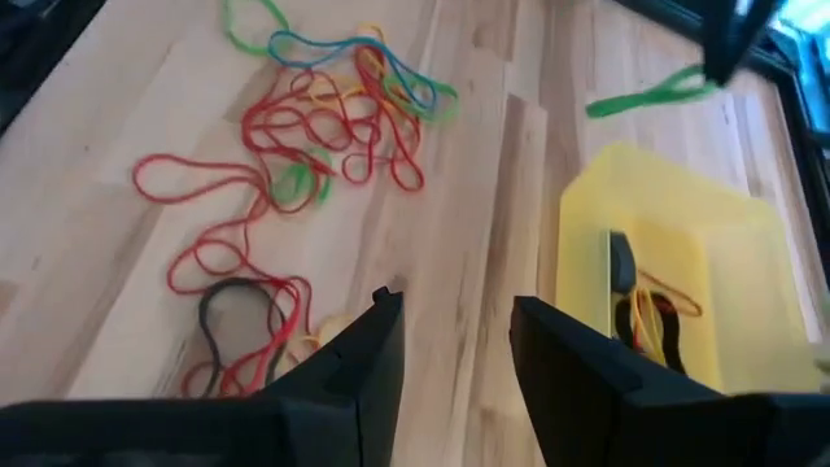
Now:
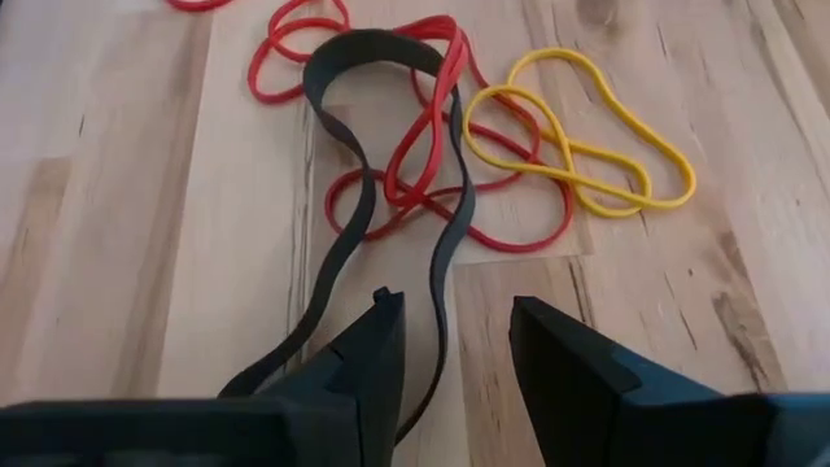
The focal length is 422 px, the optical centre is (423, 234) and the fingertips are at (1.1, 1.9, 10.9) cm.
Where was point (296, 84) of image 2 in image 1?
[197, 287]
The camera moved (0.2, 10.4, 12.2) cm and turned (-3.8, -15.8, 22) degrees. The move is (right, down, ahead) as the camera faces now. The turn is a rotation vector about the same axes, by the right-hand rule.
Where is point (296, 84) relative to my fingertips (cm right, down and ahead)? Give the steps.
In image 1: (197, 287)
Lens distortion: small
With the camera's turn undone = (197, 287) rotated by (3.8, 15.8, -22) degrees = (356, 308)
Disparity in y = 308 - 84 = 224 px
Pixels from centre = 308 - 234 = 74 px
Depth = (focal length · move down - pixels from centre · move ahead) / disparity = (422 · 10.4 - 74 · 12.2) / 224 = (4388.8 - 902.8) / 224 = 3486 / 224 = 15.6 cm
Right of the camera = (x - centre x) · depth / focal length = (296 - 423) · 15.6 / 422 = -4.7 cm
Down from the camera = (y - centre y) · depth / focal length = (84 - 234) · 15.6 / 422 = -5.5 cm
Offset = (right, down, depth) - fingertips = (-4.7, -5.5, 15.6) - (1.1, 1.9, 10.9) = (-5.8, -7.4, 4.7) cm
Would closing now pinch that exact spot? no
